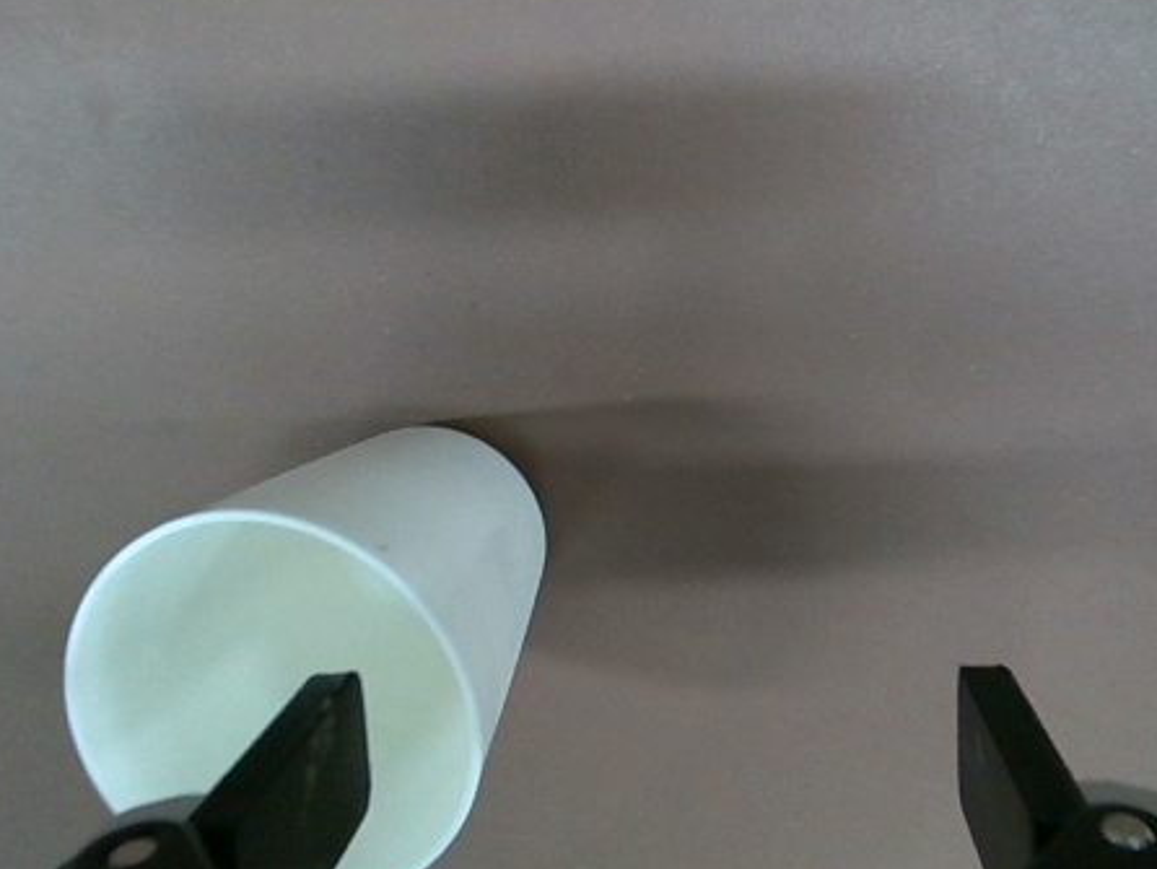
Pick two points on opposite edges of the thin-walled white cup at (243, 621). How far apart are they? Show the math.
Real size ≈ 7.2 cm
Edges: (98, 576), (502, 704)
Apparent size = sqrt((502 - 98)^2 + (704 - 576)^2) = 424 px
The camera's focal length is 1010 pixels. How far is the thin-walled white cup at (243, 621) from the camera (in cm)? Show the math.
Distance from the camera = focal length * real size / apparent size = 1010 * 7.2 / 424 = 17.2 cm
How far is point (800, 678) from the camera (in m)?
0.248
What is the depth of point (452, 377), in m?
0.241
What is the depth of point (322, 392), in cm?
24.5
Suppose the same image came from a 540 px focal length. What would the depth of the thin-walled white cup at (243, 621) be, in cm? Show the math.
Distance from the camera = focal length * real size / apparent size = 540 * 7.2 / 424 = 9.2 cm
